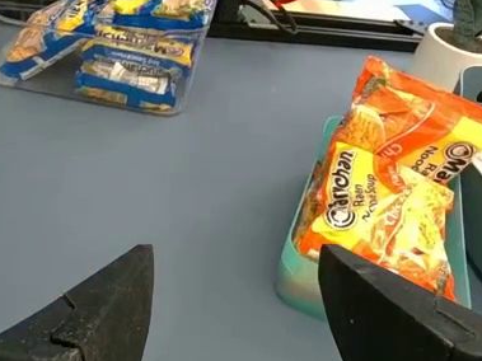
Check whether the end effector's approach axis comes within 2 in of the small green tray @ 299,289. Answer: Nope.
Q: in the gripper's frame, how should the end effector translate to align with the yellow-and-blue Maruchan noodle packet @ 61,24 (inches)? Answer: 6.2 in to the left, 2.8 in up.
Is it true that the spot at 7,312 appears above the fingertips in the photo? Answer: Nope.
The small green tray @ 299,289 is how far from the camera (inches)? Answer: 12.1 in.
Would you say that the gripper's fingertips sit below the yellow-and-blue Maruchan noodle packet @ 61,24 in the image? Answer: Yep.
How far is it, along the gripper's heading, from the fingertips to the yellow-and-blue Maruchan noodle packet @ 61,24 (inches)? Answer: 14.1 in.
